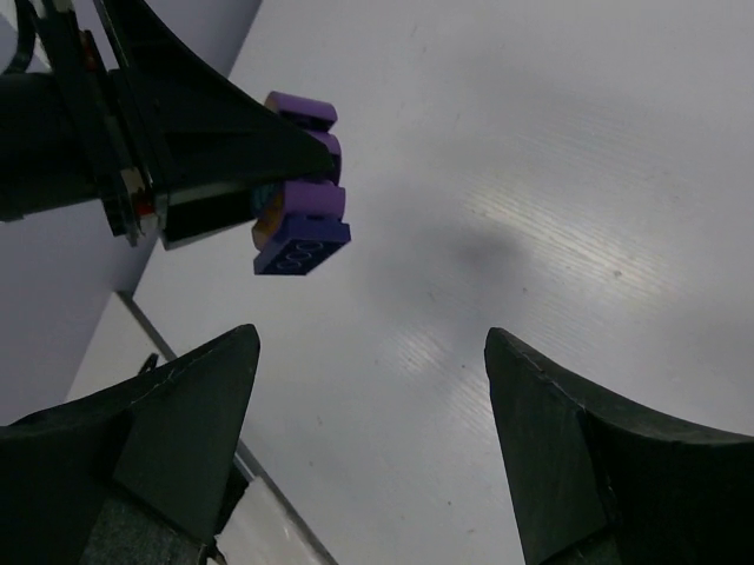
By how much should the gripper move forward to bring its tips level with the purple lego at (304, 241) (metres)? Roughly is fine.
The purple lego at (304, 241) is 0.08 m ahead.
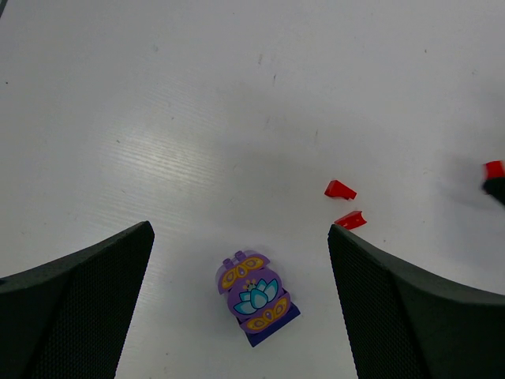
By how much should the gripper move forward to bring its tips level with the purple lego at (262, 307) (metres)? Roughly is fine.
The purple lego at (262, 307) is 0.03 m ahead.
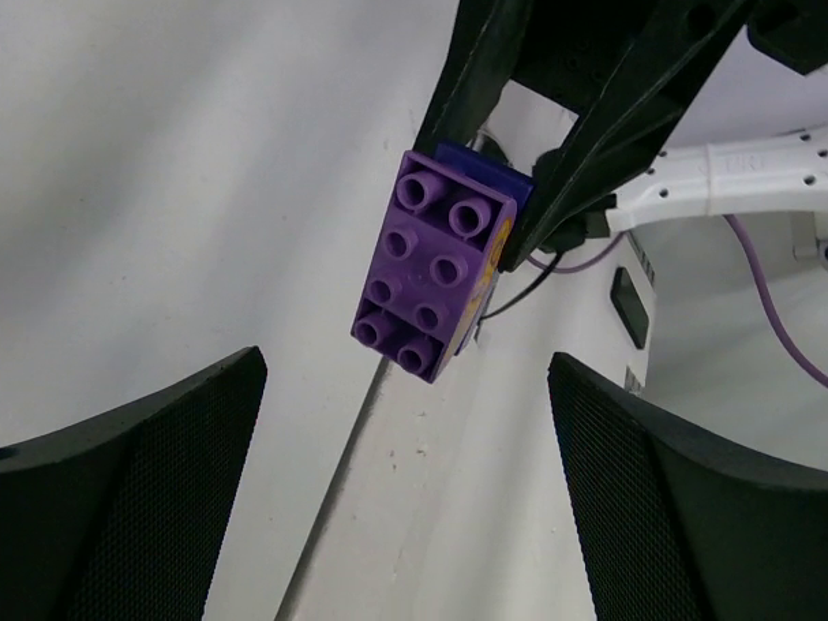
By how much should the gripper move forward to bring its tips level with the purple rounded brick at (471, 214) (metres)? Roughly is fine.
The purple rounded brick at (471, 214) is 0.02 m ahead.
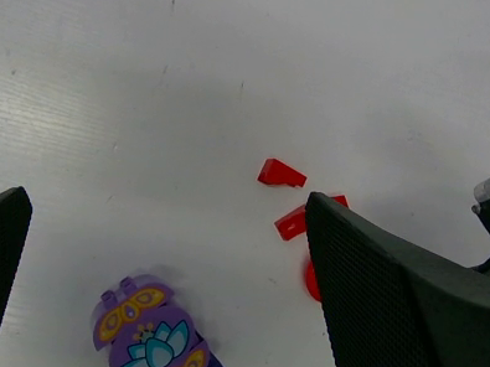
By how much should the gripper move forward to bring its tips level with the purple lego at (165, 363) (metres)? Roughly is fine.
The purple lego at (165, 363) is 0.01 m ahead.
